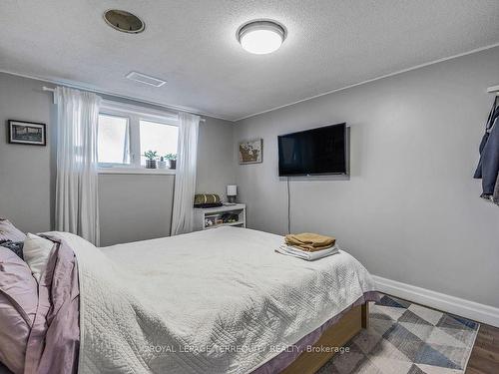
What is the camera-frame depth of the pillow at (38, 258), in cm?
123.3
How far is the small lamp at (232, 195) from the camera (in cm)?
425.4
